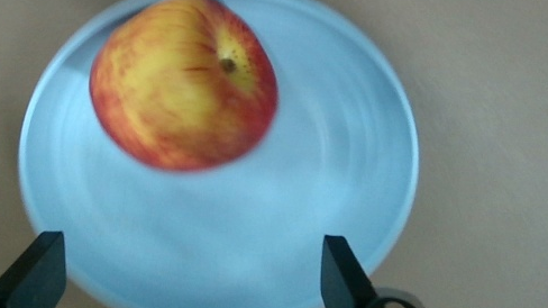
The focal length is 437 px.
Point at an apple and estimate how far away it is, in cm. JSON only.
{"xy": [184, 81], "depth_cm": 14.8}
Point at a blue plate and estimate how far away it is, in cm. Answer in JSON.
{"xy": [330, 193], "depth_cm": 25.0}
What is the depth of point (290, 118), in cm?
23.5
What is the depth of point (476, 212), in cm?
26.4
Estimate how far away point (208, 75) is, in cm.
15.0
